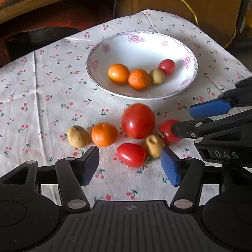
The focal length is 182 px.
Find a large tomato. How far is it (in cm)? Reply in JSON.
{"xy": [137, 121], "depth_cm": 20.3}
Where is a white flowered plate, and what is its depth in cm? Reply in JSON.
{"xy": [192, 71], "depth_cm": 27.1}
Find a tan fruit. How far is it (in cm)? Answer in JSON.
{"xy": [157, 76], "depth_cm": 26.6}
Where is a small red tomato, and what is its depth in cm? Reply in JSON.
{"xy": [166, 66], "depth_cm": 27.8}
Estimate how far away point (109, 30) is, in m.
0.389
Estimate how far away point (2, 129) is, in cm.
23.3
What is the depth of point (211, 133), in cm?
13.5
